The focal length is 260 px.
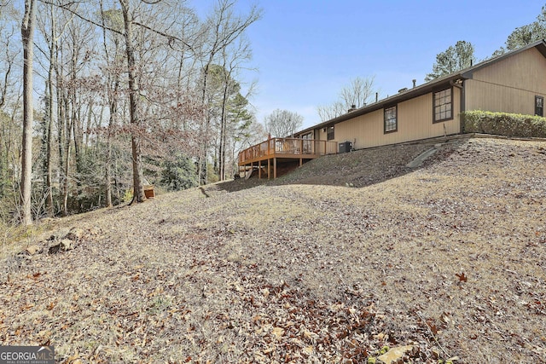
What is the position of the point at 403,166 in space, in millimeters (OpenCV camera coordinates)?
(4953, -581, 9953)

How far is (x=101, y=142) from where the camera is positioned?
13.0 metres

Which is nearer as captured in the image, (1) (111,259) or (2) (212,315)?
(2) (212,315)

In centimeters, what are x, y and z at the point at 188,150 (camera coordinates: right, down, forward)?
(-379, -142, 1187)

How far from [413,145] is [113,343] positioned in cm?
1228

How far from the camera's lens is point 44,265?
203 inches

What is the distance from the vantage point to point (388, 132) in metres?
13.3

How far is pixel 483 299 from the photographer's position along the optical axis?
2959 mm

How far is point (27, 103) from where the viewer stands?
8.20 metres

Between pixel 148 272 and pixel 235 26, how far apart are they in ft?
69.7

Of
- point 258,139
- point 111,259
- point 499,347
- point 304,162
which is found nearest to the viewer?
point 499,347

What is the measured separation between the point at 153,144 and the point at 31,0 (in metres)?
5.46

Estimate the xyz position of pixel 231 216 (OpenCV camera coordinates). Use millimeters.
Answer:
(-1127, 953, 7168)

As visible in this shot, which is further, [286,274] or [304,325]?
[286,274]

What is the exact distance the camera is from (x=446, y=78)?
10219mm

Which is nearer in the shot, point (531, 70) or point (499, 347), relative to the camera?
point (499, 347)

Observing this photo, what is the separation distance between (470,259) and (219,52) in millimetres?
22249

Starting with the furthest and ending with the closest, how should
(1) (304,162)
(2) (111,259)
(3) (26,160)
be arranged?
(1) (304,162)
(3) (26,160)
(2) (111,259)

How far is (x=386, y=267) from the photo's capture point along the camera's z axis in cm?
382

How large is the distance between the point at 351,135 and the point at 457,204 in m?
10.2

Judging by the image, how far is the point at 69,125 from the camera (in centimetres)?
1523

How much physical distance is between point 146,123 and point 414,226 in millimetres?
10062

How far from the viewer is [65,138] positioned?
15.1m
